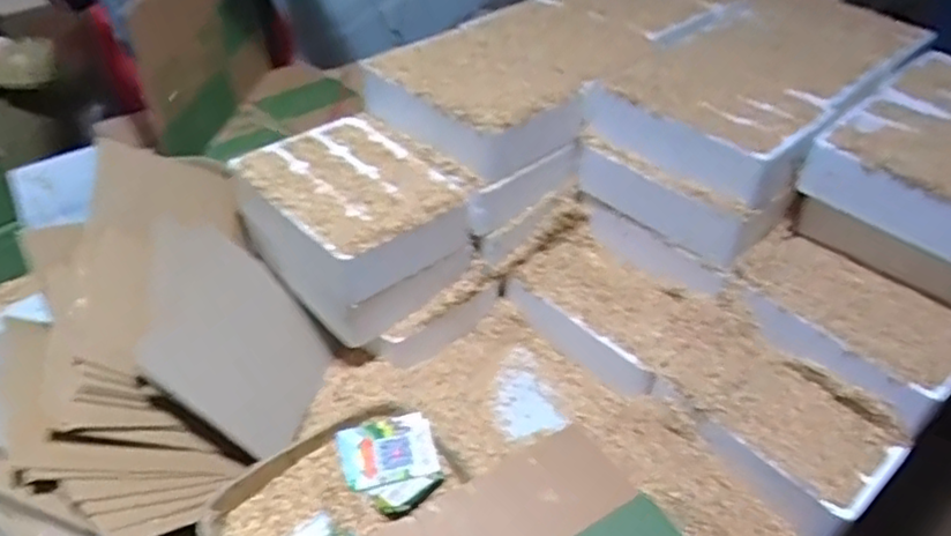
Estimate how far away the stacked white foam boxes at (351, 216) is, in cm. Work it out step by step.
Opposite edges: (247, 152), (376, 338)
Real span ≈ 28.0 cm
Span in pixels = √((376 − 247)² + (338 − 152)²) = 226 px
Focal length ≈ 740 px
Distance = focal length × real span ÷ span in pixels = 740 × 28.0 ÷ 226 = 91.7 cm
